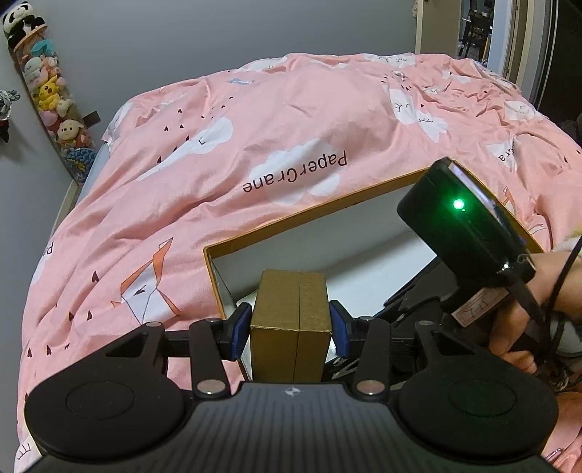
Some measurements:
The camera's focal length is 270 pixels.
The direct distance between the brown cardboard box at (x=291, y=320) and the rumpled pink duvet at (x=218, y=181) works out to 31.3 centimetres.
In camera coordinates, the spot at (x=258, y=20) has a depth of 127.8 centimetres.
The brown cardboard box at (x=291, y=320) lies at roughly 12.1 centimetres from the camera.
